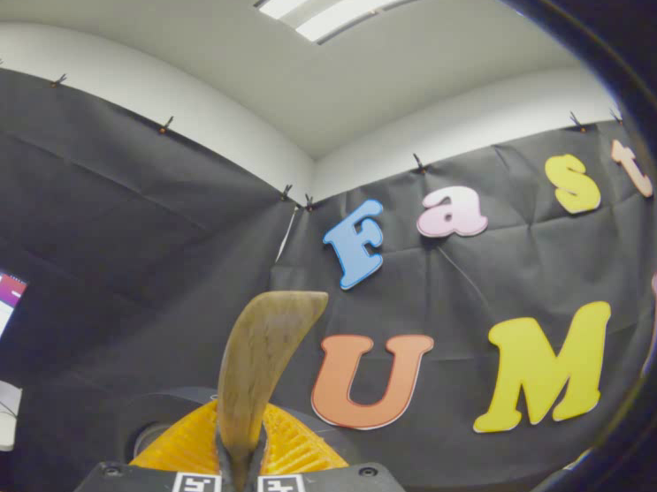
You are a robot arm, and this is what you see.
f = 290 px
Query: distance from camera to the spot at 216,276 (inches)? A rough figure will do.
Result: 40
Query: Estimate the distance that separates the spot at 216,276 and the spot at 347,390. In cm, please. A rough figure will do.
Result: 66
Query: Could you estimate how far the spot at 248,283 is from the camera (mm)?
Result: 1060
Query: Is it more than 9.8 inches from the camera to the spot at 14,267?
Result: yes
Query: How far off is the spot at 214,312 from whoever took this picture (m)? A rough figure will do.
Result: 0.92
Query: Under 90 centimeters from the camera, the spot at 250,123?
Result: no
